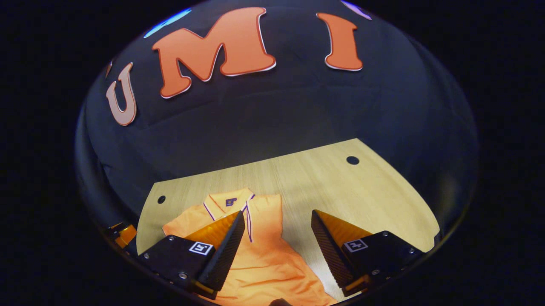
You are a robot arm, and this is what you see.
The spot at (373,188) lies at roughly 34.2cm from the camera.
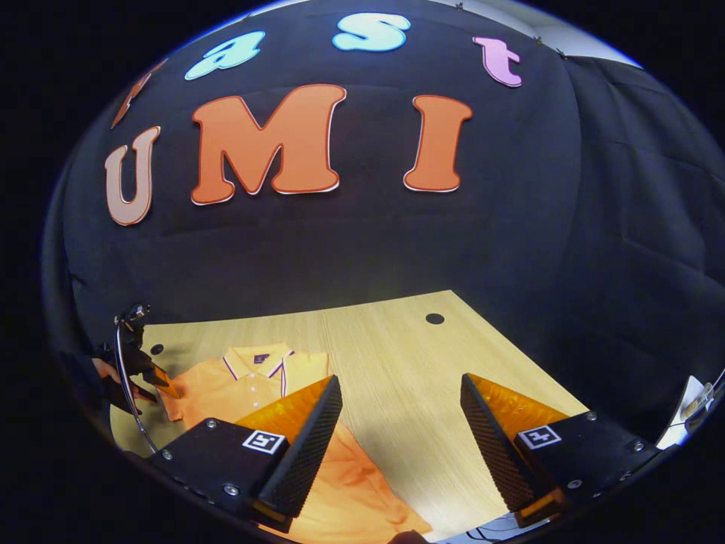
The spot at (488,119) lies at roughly 45.7cm from the camera.
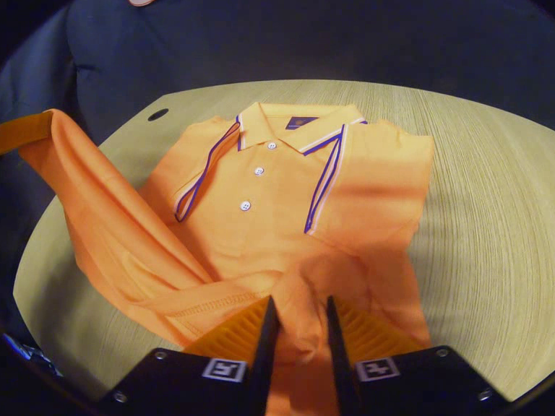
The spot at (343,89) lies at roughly 33.9cm from the camera.
